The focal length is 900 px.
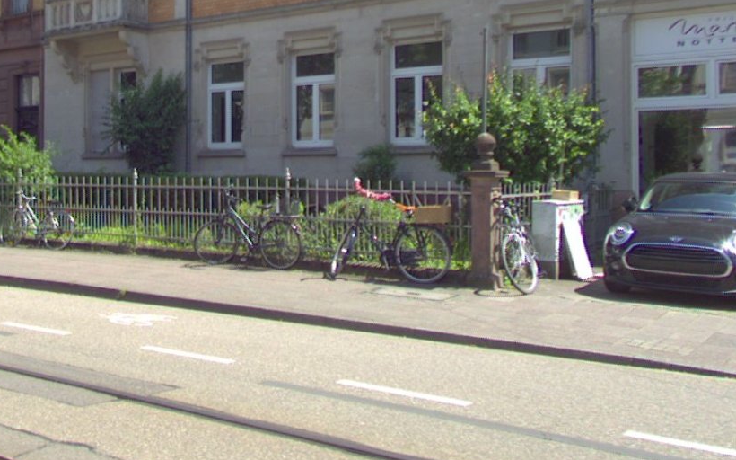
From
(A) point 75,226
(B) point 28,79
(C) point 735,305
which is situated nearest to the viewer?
(C) point 735,305

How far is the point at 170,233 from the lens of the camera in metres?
14.3

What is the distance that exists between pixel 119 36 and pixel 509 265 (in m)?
13.1

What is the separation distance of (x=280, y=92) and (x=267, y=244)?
7773 millimetres

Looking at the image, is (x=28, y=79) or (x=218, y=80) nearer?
(x=218, y=80)

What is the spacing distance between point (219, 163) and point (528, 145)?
918 centimetres

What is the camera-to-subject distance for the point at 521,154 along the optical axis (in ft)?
45.5

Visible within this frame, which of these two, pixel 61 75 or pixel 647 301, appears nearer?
pixel 647 301

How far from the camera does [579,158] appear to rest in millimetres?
14406

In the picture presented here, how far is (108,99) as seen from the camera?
22833 mm

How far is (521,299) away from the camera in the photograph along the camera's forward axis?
34.0 feet

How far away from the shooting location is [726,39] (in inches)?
635

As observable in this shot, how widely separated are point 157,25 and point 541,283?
13.6 m

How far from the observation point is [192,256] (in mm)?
13772

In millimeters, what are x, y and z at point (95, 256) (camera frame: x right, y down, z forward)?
(-4274, 447, 13729)

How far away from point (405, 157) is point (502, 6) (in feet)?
11.3

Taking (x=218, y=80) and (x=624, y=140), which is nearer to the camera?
(x=624, y=140)

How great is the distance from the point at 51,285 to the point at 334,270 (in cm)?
384

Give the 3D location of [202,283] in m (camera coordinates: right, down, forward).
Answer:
(-2.08, 0.66, 11.23)

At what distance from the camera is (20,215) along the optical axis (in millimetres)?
15831

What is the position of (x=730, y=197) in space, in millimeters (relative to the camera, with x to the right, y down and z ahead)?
(4560, -466, 13021)

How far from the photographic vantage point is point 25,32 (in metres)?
24.3

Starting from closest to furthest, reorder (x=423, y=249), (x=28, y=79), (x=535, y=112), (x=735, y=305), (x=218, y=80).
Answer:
(x=735, y=305) < (x=423, y=249) < (x=535, y=112) < (x=218, y=80) < (x=28, y=79)
